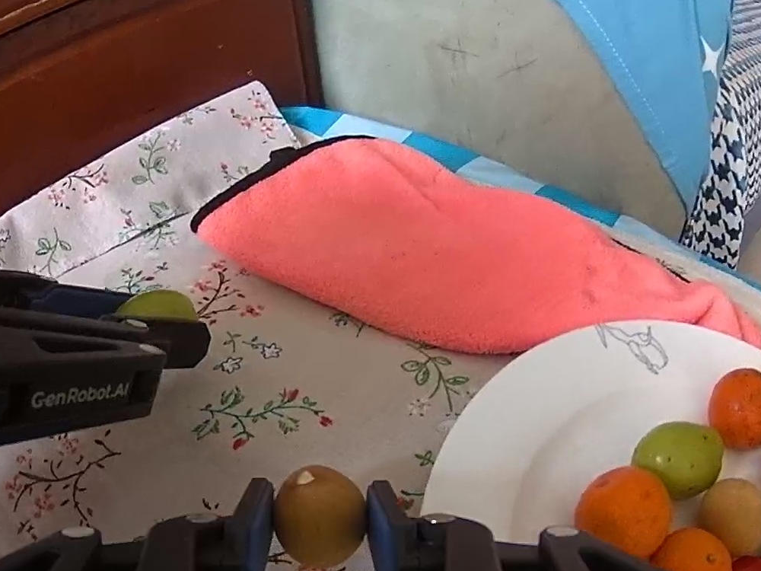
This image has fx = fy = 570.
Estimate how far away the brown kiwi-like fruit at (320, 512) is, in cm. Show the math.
Real span ≈ 2.5 cm
Edges: (320, 465), (320, 568)
Span in the image = 568 - 465 = 103 px
Distance = focal length * real span / span in the image = 570 * 2.5 / 103 = 13.8 cm
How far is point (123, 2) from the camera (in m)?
0.308
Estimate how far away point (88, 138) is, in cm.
34.9
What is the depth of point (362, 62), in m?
0.415
